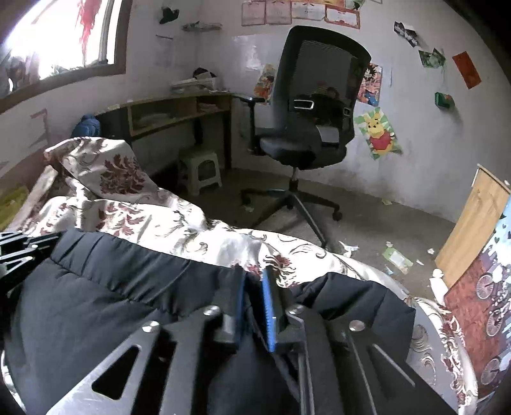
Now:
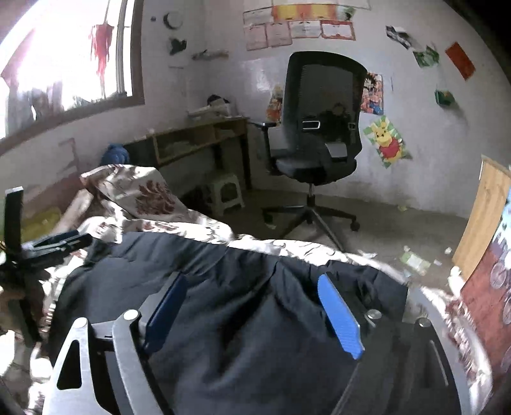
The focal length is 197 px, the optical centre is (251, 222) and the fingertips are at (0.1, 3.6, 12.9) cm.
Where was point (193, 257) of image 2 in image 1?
[137, 273]
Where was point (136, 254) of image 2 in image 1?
[72, 262]
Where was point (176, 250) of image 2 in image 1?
[116, 262]
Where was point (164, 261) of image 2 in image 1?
[99, 278]
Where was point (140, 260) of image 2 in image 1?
[73, 272]
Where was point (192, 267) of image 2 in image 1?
[136, 288]
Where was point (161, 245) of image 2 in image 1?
[100, 253]
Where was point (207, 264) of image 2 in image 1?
[157, 284]
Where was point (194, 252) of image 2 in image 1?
[139, 266]
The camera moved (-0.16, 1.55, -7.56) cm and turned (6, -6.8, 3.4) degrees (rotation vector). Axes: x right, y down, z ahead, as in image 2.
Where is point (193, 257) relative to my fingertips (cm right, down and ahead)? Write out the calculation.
Match in image 1: (137, 273)
Lens distortion: too large to triangulate
Estimated depth ≈ 19.0 cm
Right of the camera ≈ -5.9 cm
Down from the camera ≈ 3.5 cm
From the fingertips = (right, down, depth) - fingertips = (-5.9, 3.5, 19.0) - (0.1, 3.6, 12.9) = (-6.0, -0.1, 6.1) cm
Would the fingertips close on that exact spot? no
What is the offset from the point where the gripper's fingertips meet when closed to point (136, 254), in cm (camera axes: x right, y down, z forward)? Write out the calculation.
Match in image 1: (72, 262)
Lens distortion: too large to triangulate
Estimated depth ≈ 19.0 cm
Right of the camera ≈ -12.8 cm
Down from the camera ≈ 3.5 cm
From the fingertips = (right, down, depth) - fingertips = (-12.8, 3.5, 19.0) - (0.1, 3.6, 12.9) = (-12.9, -0.1, 6.1) cm
Would the fingertips close on that exact spot? no
